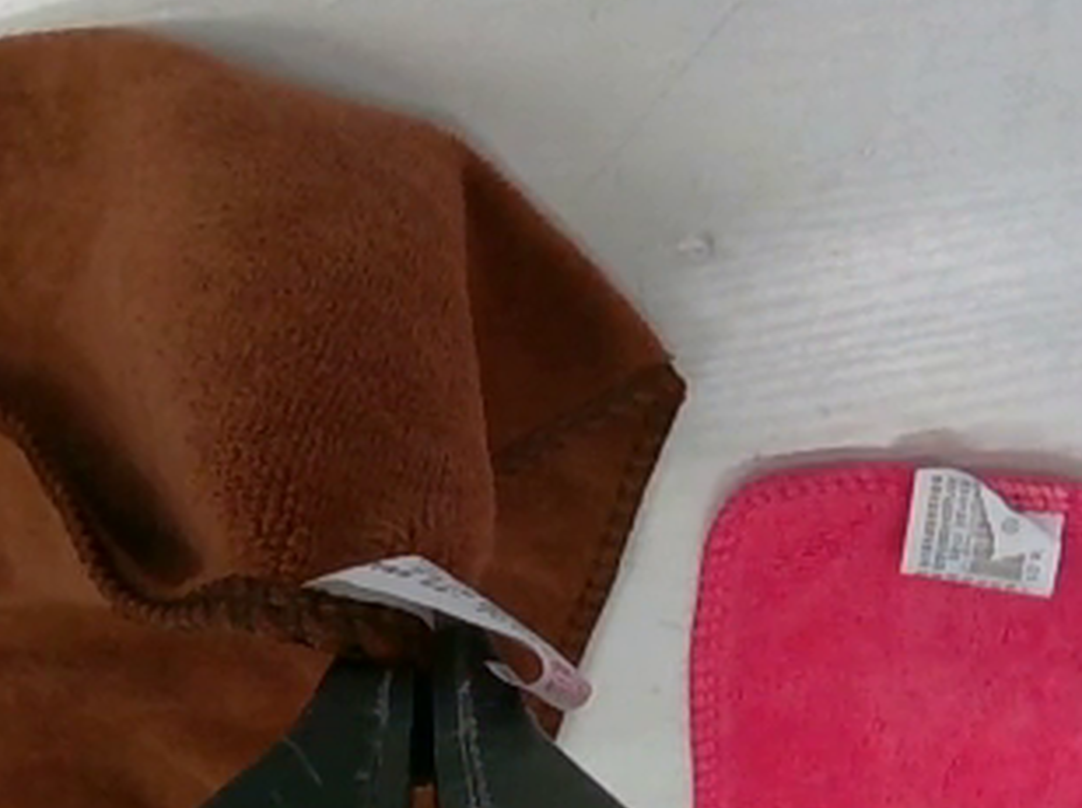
Put a dot at the midpoint of the small white label at <404, 582> and the white care label at <964, 533>: is the small white label at <404, 582> to the dot's left or right? -> Left
To wedge a folded napkin into the gap between the small white label at <404, 582> and the white care label at <964, 533>, which side of the small white label at <404, 582> should it go against, from the camera's view: left or right? -> Right
